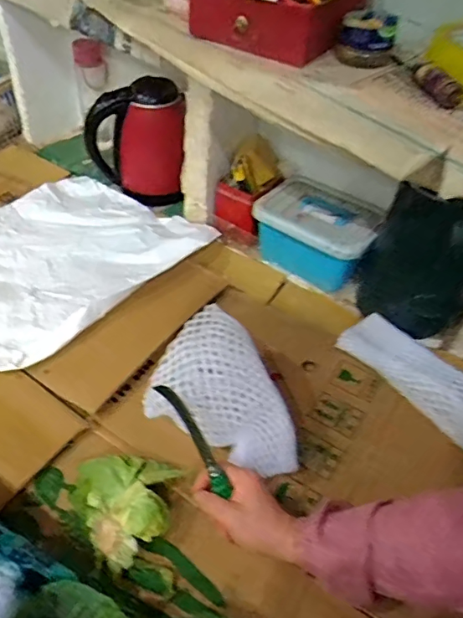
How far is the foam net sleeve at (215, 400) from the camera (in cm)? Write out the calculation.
Edges: (150, 375), (298, 456)
True size: about 20.2 cm
Apparent size = sqrt((298 - 150)^2 + (456 - 375)^2) = 169 px
Focal length: about 500 px
Distance from the camera = focal length * true size / apparent size = 500 * 20.2 / 169 = 59.8 cm
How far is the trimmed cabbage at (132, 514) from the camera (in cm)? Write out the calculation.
Edges: (117, 455), (117, 573)
True size: about 13.4 cm
Apparent size = 573 - 455 = 118 px
Distance from the camera = focal length * true size / apparent size = 500 * 13.4 / 118 = 56.8 cm
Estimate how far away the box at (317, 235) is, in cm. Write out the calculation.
Edges: (256, 201), (362, 255)
True size: about 20.4 cm
Apparent size = sqrt((362 - 256)^2 + (255 - 201)^2) = 119 px
Distance from the camera = focal length * true size / apparent size = 500 * 20.4 / 119 = 85.7 cm
